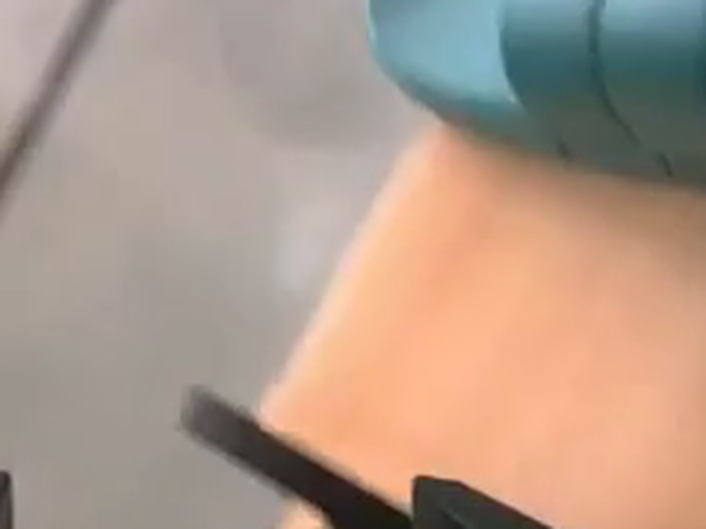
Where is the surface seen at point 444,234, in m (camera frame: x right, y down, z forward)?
(0.025, -0.008, 0.298)

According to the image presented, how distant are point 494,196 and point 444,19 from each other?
0.258 feet

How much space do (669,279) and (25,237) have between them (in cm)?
165.4

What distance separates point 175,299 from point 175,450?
0.254 m

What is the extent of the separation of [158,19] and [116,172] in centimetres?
31.1

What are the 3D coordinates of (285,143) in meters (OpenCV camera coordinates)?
(-0.115, -0.194, 1.587)

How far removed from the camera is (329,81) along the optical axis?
159.5 centimetres

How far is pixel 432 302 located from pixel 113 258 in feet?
4.677

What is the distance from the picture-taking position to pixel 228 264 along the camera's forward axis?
60.89 inches

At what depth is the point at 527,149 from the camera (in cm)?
29.9

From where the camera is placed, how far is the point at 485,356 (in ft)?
0.880

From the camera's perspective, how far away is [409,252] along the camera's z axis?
0.303 metres

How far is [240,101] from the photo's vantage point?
1.654m

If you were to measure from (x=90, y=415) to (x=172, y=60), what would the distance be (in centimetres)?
66.3

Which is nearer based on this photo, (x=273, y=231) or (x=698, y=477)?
(x=698, y=477)

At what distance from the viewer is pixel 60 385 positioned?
159.2cm

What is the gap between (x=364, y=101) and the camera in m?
1.554

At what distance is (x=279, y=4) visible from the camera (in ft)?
5.561

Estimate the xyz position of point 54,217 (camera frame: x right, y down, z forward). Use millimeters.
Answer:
(-554, -92, 1734)
